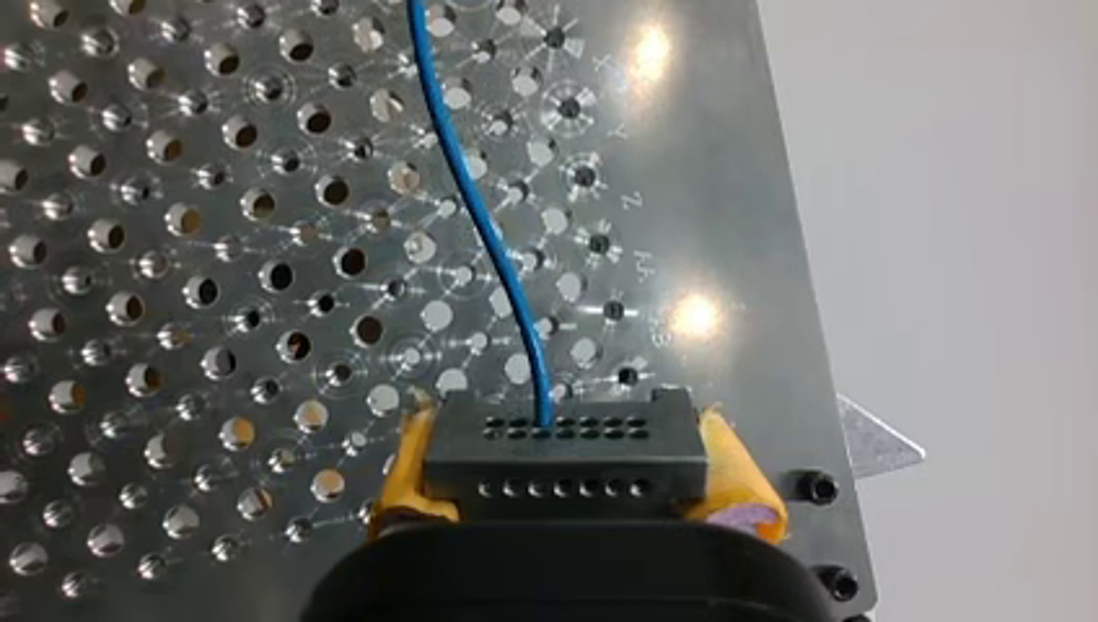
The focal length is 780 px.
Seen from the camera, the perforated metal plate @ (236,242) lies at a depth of 21 cm.
